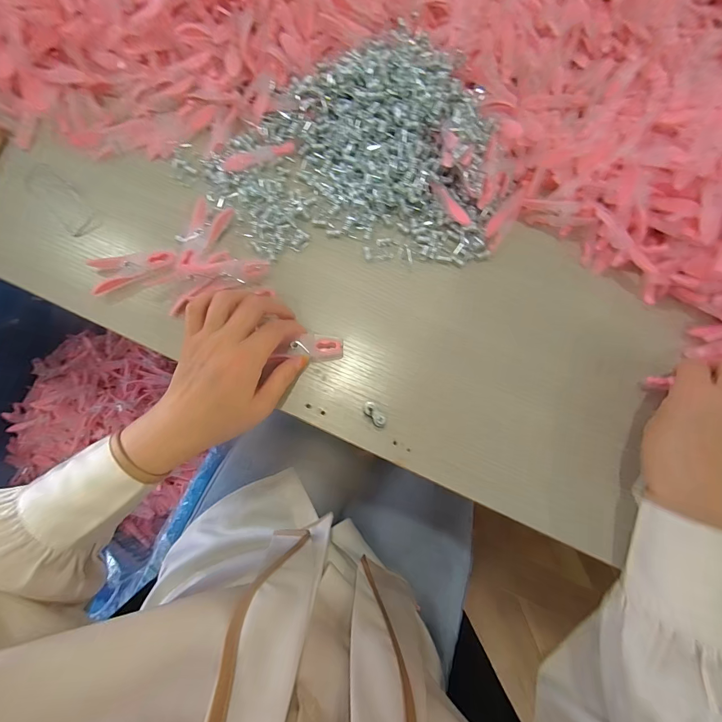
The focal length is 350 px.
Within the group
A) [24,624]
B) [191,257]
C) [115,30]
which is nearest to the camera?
[24,624]

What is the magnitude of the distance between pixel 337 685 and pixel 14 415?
1.042m

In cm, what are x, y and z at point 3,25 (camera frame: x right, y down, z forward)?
(-36.6, -34.4, 35.9)

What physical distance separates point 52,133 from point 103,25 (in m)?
0.124

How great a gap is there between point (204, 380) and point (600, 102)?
531 millimetres

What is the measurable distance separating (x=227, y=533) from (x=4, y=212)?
44.4 cm

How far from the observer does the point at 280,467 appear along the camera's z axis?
46.8 cm

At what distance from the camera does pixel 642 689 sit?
0.764 ft

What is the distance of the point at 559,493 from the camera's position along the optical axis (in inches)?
12.16

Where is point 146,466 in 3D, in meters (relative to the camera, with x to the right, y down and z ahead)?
(-0.158, 0.077, 0.258)

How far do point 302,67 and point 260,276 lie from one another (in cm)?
24.7

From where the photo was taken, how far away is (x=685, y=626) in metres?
0.233

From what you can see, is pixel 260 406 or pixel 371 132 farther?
pixel 371 132

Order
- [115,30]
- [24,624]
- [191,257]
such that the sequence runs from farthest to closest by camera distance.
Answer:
[115,30]
[191,257]
[24,624]

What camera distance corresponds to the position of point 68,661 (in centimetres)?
18.1

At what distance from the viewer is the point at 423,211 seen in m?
0.364

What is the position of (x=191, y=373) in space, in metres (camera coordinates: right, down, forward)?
(-0.131, 0.010, 0.271)

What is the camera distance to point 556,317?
35.7 centimetres

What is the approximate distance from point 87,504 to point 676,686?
0.415 meters

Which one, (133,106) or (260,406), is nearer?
(260,406)

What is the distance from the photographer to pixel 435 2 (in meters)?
0.427

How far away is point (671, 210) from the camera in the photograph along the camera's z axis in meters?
0.336
